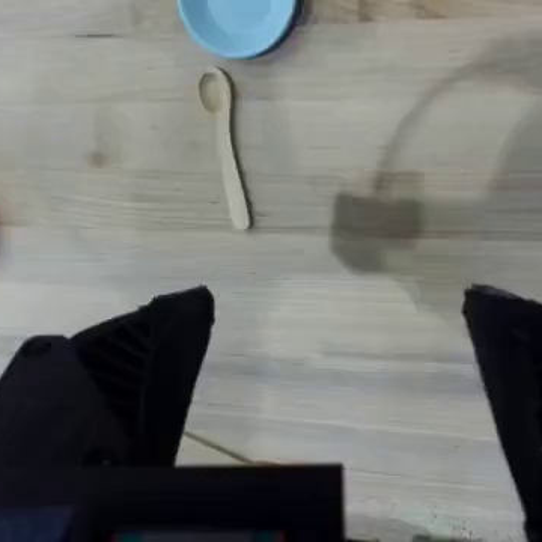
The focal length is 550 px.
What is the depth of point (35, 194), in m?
0.42
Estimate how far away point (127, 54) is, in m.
0.38
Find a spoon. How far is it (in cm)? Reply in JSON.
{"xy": [225, 146], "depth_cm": 37.7}
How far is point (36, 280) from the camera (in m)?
0.44
